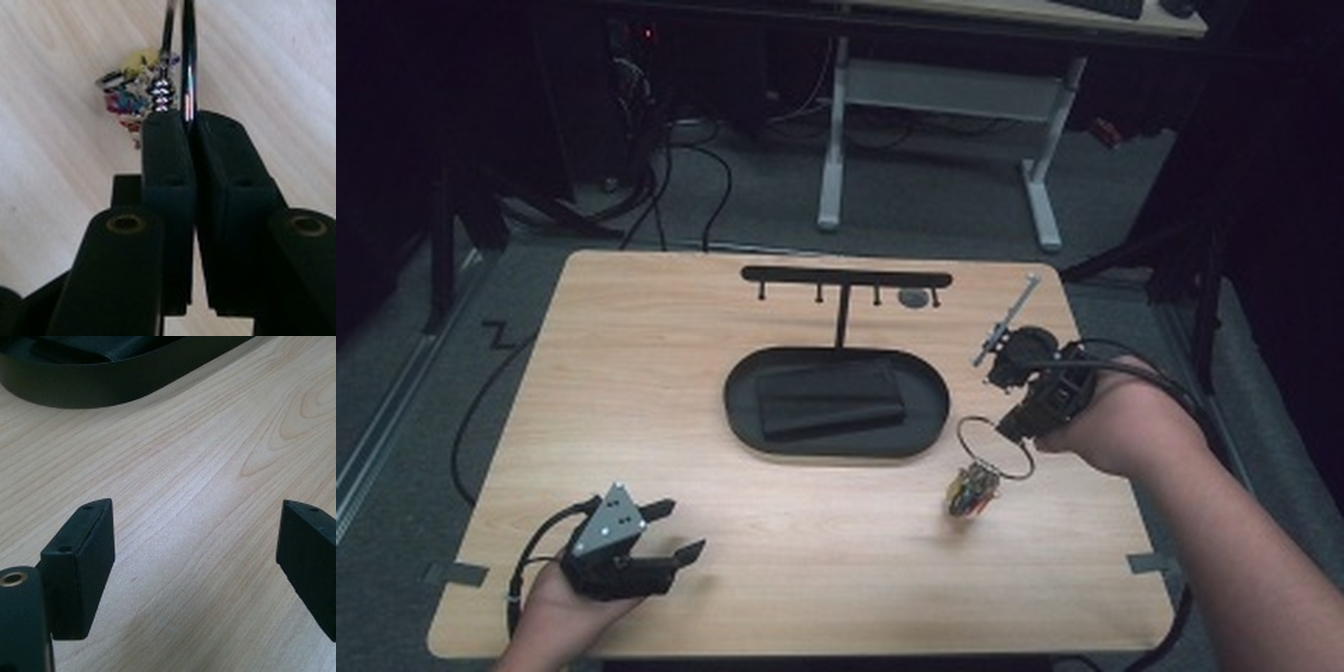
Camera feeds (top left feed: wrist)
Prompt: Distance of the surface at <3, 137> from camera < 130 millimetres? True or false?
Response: False

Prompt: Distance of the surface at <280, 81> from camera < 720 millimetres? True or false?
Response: True

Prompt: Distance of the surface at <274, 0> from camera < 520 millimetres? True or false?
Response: True

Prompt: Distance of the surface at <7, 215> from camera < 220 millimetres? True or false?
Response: False

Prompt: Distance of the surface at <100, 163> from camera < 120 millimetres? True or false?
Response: False

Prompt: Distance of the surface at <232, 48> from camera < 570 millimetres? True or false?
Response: True

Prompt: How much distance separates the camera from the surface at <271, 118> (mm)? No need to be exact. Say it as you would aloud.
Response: Three hundred three millimetres

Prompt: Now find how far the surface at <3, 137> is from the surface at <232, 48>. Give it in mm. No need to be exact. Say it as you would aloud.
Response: One hundred fifty-two millimetres

